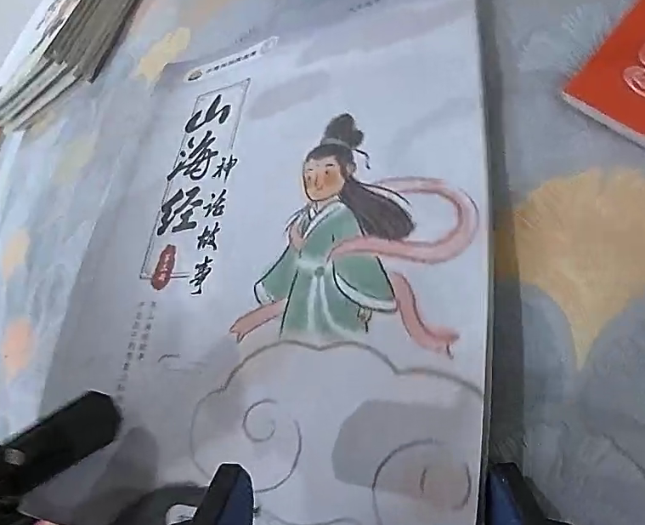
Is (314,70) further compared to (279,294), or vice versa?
(314,70)

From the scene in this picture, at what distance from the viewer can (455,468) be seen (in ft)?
0.347

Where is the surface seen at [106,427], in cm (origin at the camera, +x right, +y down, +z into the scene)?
(-7.1, 5.1, 15.5)

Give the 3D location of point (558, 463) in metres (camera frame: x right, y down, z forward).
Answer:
(0.048, 0.040, 0.094)

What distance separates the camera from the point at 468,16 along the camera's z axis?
15.6 cm

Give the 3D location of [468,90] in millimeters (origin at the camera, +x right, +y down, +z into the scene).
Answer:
(41, -51, 144)

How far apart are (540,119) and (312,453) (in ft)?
0.347

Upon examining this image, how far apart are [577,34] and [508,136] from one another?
0.041m

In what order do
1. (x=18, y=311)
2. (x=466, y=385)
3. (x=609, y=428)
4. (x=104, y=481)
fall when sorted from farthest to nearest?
(x=18, y=311)
(x=104, y=481)
(x=466, y=385)
(x=609, y=428)

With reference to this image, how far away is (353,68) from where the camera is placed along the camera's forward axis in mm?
176

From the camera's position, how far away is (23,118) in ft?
1.359

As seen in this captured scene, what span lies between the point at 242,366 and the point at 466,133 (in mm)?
93

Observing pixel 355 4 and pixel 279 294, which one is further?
pixel 355 4

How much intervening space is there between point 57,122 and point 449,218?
349 mm

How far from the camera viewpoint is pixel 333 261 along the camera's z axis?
0.148 m

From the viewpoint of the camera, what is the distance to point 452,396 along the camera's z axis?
113mm

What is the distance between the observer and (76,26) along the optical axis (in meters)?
0.342

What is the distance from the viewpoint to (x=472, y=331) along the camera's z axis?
0.381ft

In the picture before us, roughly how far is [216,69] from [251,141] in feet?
0.217

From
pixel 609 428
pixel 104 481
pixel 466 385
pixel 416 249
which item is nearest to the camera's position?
pixel 609 428

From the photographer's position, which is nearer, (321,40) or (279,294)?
(279,294)

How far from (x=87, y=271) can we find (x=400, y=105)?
16.5 centimetres

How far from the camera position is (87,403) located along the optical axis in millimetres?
153
